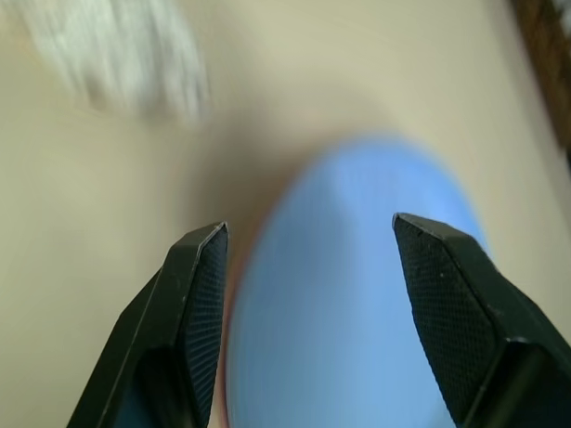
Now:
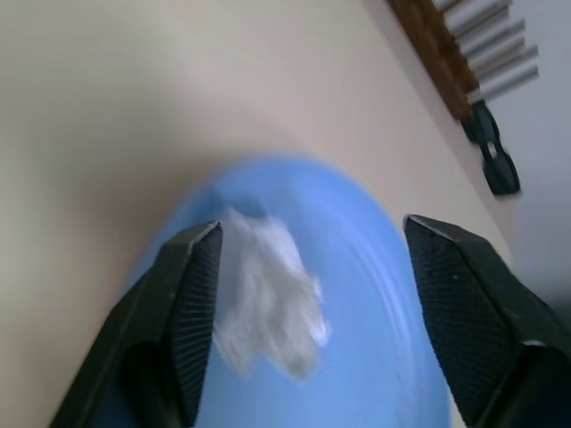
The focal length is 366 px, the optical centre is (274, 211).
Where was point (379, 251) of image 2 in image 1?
hidden
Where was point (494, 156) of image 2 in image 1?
out of view
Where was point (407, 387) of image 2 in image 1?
hidden
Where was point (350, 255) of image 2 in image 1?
hidden
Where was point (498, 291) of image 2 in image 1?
on the gripper
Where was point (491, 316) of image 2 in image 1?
on the gripper
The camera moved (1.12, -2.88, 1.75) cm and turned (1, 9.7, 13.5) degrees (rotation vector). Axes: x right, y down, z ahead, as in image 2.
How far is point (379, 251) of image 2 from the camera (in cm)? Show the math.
Match in image 1: hidden, so can't triangulate
Depth ≈ 23.2 cm
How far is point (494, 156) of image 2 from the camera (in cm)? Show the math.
Match in image 1: out of view, so can't triangulate
Depth ≈ 50.2 cm
